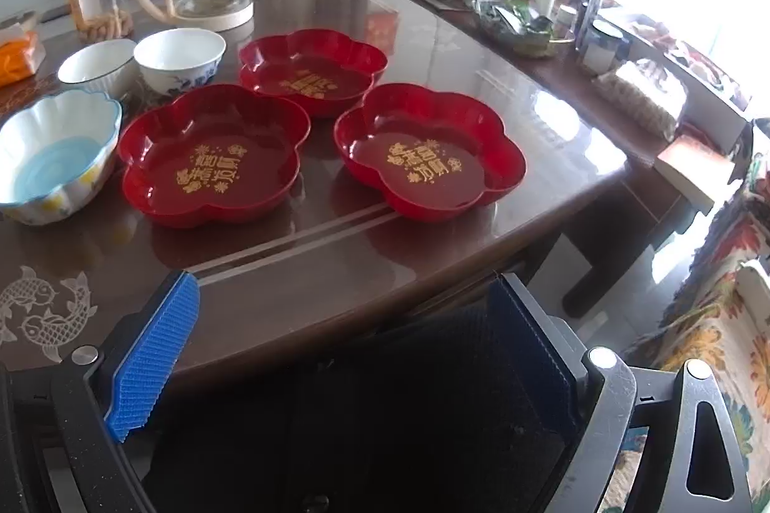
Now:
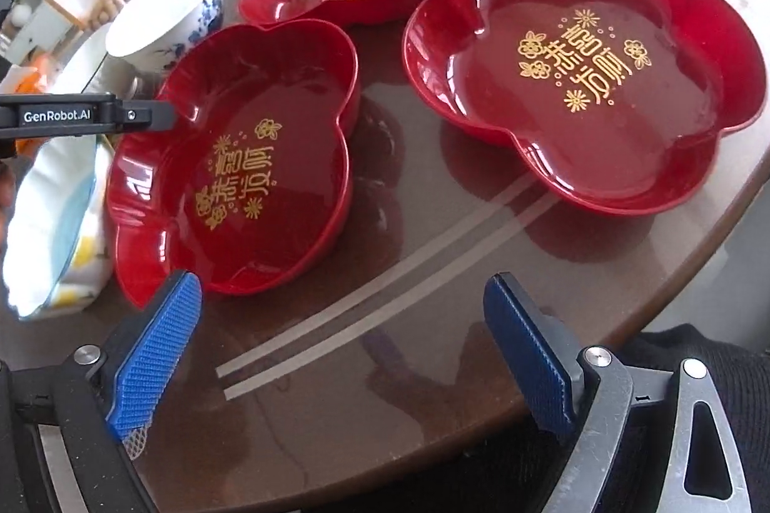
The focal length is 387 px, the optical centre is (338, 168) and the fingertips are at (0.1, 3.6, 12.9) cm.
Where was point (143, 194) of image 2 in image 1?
[140, 158]
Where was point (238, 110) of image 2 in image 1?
[217, 134]
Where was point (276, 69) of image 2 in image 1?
[251, 119]
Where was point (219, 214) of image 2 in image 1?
[195, 185]
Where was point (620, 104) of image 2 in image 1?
[436, 183]
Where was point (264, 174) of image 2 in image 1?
[231, 171]
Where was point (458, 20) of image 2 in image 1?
[362, 127]
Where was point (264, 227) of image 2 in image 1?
[227, 198]
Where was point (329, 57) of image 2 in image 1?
[290, 123]
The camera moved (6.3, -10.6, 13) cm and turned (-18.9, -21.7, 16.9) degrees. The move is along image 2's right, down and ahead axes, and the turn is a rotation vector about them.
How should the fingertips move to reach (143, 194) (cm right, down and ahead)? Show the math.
Same point in image 1: (140, 158)
Lens distortion: large, but it mostly cancels out here
Without the rotation = (140, 158) rotated by (18.9, 21.7, -16.9) degrees = (283, 68)
Disparity in x = 283 - 143 = 140 px
Pixels from centre = 283 - 338 = -55 px
Depth = (focal length * move right - pixels from centre * move ahead) / disparity = (387 * 6.3 - (-55) * 13) / 140 = (2438.1 - (-715)) / 140 = 3153.1 / 140 = 22.5 cm
Right of the camera ~ -12.4 cm
Down from the camera ~ 1.7 cm
From the fingertips = (right, down, depth) - fingertips = (-12.4, 1.7, 22.5) - (0.1, 3.6, 12.9) = (-12.5, -1.9, 9.6) cm
Between the fingers? no
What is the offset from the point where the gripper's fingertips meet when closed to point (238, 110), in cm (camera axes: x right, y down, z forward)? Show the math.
Same point in image 1: (217, 134)
Lens distortion: small
Without the rotation = (217, 134) rotated by (18.9, 21.7, -16.9) degrees = (339, 19)
Disparity in x = 339 - 238 = 101 px
Pixels from centre = 339 - 338 = 1 px
Depth = (focal length * move right - pixels from centre * move ahead) / disparity = (387 * 6.3 - 1 * 13) / 101 = (2438.1 - 13) / 101 = 2425.1 / 101 = 24.0 cm
Right of the camera ~ -6.5 cm
Down from the camera ~ -3.8 cm
From the fingertips = (right, down, depth) - fingertips = (-6.5, -3.8, 24.0) - (0.1, 3.6, 12.9) = (-6.6, -7.4, 11.1) cm
Between the fingers? no
